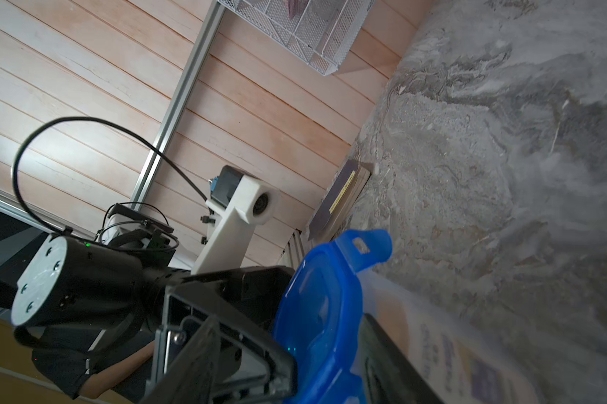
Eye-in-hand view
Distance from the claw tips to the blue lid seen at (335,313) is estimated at 2.6 cm.
